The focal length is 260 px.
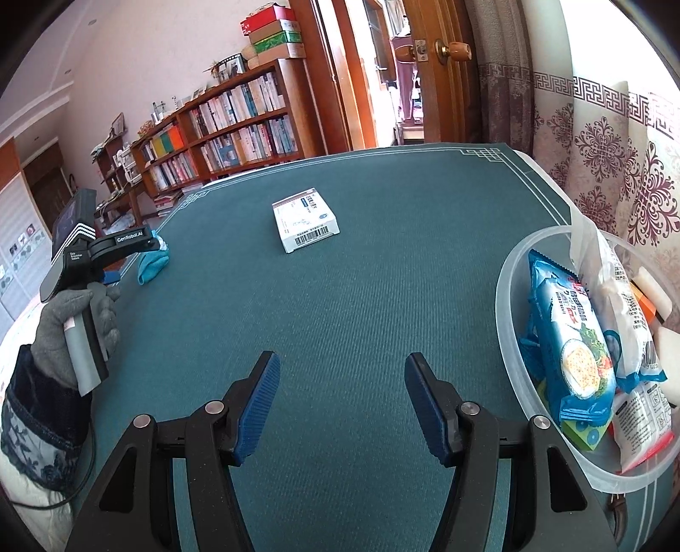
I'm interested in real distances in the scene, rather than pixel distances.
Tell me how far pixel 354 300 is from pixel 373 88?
2.750m

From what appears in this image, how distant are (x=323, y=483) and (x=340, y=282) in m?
0.163

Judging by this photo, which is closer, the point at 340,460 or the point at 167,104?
the point at 340,460

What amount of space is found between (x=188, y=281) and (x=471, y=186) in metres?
0.393

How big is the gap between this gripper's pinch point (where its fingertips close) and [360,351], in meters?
0.054

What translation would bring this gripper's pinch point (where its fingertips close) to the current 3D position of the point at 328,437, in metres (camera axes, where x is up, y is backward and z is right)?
(-0.056, -0.012, -0.009)

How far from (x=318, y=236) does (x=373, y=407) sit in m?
0.188

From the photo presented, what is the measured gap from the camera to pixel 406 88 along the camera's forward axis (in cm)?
189.4

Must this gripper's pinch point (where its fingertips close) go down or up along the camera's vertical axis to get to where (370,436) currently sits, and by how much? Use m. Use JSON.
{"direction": "down", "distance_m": 0.052}

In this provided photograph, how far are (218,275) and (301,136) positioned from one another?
1.085 metres

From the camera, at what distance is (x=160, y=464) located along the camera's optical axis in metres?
0.050

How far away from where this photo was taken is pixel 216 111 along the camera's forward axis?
1.133 metres

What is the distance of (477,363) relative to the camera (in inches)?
5.96

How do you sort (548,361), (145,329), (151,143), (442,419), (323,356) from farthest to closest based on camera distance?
(151,143) > (145,329) > (323,356) > (548,361) > (442,419)

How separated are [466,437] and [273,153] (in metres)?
1.482

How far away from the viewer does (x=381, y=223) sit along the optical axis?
0.923ft

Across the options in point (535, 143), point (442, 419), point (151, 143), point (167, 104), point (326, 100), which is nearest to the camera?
point (442, 419)

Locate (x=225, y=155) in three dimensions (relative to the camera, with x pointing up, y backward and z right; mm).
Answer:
(805, -1339, -707)

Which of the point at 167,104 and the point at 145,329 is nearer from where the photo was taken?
the point at 145,329

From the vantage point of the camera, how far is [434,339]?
17.3 cm

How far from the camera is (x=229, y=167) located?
1.392 metres

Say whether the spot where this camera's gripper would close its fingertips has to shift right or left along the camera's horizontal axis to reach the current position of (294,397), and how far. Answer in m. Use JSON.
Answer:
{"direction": "left", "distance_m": 0.033}

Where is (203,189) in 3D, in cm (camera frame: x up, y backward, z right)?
(24.9, -56.6, -35.0)

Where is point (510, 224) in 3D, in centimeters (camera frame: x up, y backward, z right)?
(6.8, -23.6, 18.4)

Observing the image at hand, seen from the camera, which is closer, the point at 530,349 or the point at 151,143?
the point at 530,349

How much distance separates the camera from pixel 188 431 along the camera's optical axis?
6.0cm

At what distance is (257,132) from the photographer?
3.883ft
